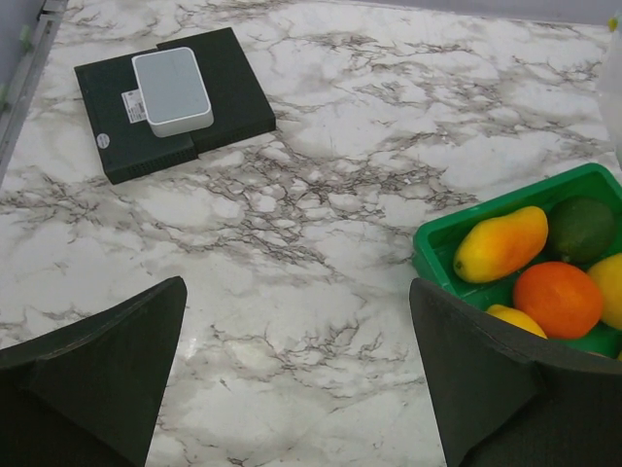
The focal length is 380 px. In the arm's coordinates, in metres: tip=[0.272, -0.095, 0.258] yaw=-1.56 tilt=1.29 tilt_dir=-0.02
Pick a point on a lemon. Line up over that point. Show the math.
Lemon: at (605, 272)
Spot straight below the gripper: (283, 359)
Offset right in the image ~ 0.317 m
Offset up in the image ~ 0.077 m
Image right, in the arm's axes = (cos(yaw), sin(yaw)) = (cos(-1.56), sin(-1.56)) = (0.011, -1.000)
Image up, in the arm's axes = (-sin(yaw), cos(yaw)) = (1.000, 0.011)
Move = offset right * image right + offset up * image up = 0.317 * (0.011, -1.000) + 0.077 * (1.000, 0.011) = (0.080, -0.316) m
Goal = tip + move = (0.272, -0.095) + (0.080, -0.316) = (0.352, -0.411) m
Length of the move = sqrt(0.080**2 + (-0.316)**2) = 0.326 m
Lined up before moving (within 0.02 m)? 0.326 >= 0.02, so no
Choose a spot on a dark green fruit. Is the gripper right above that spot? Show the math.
Dark green fruit: at (581, 223)
Spot straight below the gripper: (283, 359)
Offset right in the image ~ 0.301 m
Offset up in the image ~ 0.128 m
Image right, in the arm's axes = (cos(yaw), sin(yaw)) = (cos(-1.56), sin(-1.56)) = (0.011, -1.000)
Image up, in the arm's axes = (-sin(yaw), cos(yaw)) = (1.000, 0.011)
Move = offset right * image right + offset up * image up = 0.301 * (0.011, -1.000) + 0.128 * (1.000, 0.011) = (0.131, -0.300) m
Goal = tip + move = (0.272, -0.095) + (0.131, -0.300) = (0.403, -0.395) m
Length of the move = sqrt(0.131**2 + (-0.300)**2) = 0.327 m
Lined up (within 0.02 m)? 0.327 >= 0.02, so no
